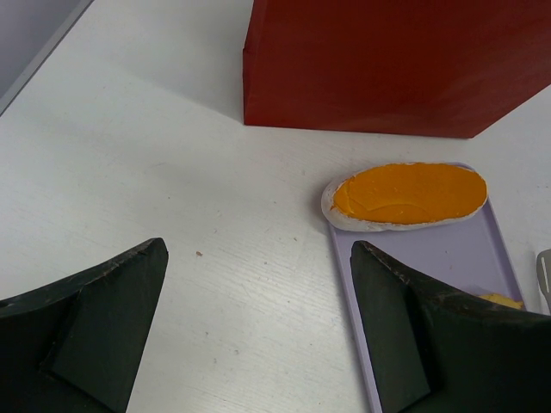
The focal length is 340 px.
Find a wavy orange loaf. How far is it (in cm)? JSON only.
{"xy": [393, 195], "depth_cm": 35.9}
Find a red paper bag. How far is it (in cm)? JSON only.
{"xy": [389, 66], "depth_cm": 31.2}
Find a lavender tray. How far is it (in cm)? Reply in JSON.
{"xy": [463, 254], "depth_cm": 41.0}
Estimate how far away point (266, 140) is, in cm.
40.3
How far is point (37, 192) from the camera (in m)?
0.339
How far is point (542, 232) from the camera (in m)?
0.446
